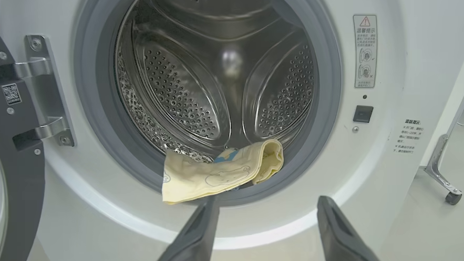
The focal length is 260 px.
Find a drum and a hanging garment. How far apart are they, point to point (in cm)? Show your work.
Drum: at (214, 77), depth ~ 41.7 cm
Hanging garment: at (219, 172), depth ~ 42.4 cm
Difference across the image ~ 15.4 cm
Depth difference = 42.4 - 41.7 = 0.7 cm
Distance = sqrt(difference across the image**2 + depth difference**2) = sqrt(15.4**2 + 0.7**2) = 15.4 cm
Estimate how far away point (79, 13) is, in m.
0.277
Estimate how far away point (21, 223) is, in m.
0.299
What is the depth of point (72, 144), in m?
0.352
